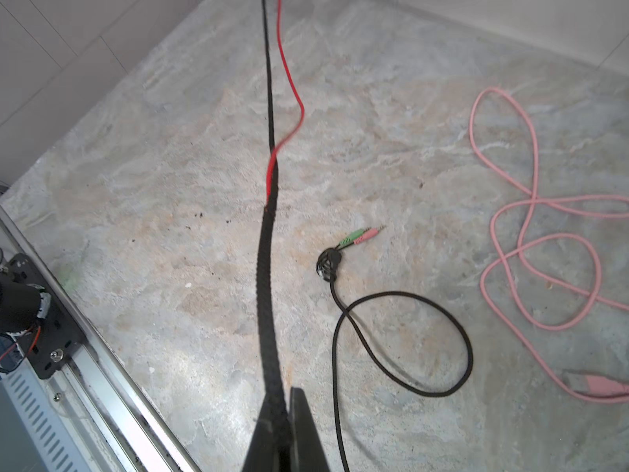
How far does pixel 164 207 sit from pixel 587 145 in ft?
1.949

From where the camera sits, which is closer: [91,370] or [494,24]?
[91,370]

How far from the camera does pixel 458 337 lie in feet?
1.035

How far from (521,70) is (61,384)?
2.537 ft

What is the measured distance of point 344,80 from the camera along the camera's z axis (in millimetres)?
470

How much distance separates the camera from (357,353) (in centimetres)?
31.3

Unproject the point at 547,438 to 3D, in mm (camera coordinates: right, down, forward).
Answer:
(229, 187, 279)

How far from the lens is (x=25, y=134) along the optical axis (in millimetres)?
473

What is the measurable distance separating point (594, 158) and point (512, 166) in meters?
0.093

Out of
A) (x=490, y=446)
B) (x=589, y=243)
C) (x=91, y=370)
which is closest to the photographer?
(x=490, y=446)

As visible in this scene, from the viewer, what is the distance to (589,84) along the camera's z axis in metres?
0.432

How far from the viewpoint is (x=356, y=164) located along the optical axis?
1.339 ft

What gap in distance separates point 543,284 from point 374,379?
21.8cm

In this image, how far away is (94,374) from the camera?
1.024 ft

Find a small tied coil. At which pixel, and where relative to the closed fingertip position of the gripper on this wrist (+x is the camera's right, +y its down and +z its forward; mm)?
(329,264), offset (28, -20, 257)

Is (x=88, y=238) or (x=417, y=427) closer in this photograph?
(x=417, y=427)

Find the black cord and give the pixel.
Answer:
[395,297]

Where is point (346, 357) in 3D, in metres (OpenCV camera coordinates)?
(0.035, 0.135, 0.312)

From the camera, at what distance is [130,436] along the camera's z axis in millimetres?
285
